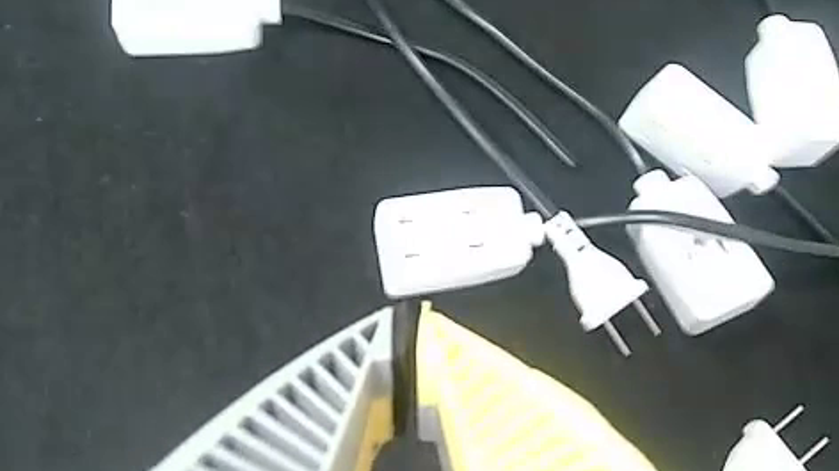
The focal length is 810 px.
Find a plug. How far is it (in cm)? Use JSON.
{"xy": [763, 468], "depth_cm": 26.3}
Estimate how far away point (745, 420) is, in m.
0.28
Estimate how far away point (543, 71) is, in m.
0.31
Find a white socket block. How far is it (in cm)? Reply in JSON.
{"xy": [679, 119], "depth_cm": 28.4}
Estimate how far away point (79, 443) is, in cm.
25.5
